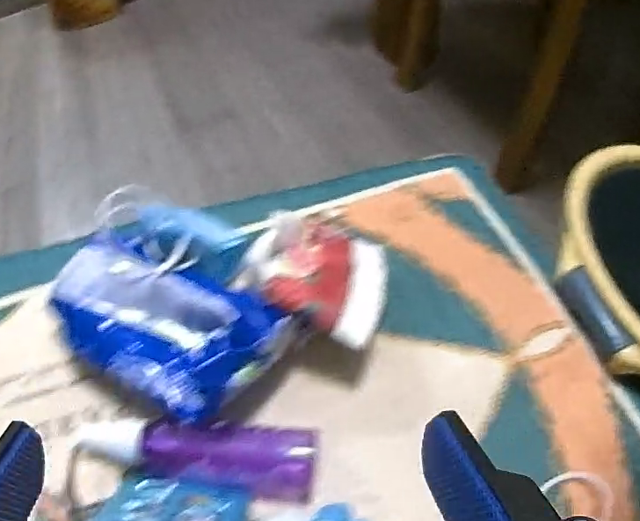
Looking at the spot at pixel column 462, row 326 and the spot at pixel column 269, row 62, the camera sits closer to the spot at pixel column 462, row 326.
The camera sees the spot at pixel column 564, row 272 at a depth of 339 mm.
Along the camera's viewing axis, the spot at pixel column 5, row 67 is 1068 mm out.
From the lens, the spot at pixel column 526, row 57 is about 1096 mm away.
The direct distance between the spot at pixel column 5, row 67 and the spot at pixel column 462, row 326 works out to 1213 mm.
